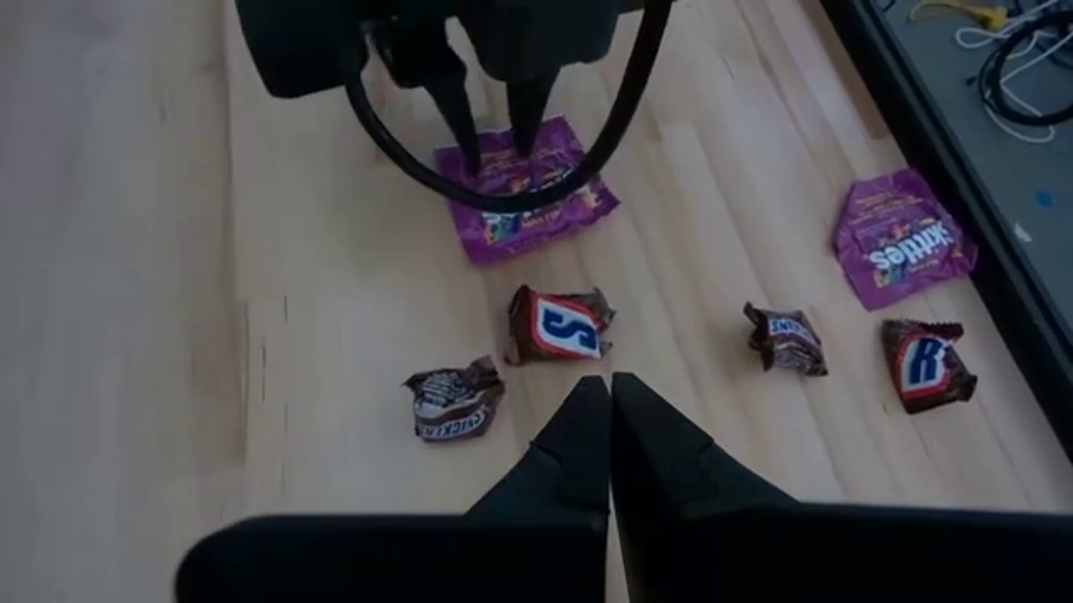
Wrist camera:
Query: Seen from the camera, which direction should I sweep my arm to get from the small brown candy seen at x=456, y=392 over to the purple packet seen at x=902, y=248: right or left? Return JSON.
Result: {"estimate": "right"}
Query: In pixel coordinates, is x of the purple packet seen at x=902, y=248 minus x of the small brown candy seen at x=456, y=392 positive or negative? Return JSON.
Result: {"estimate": "positive"}
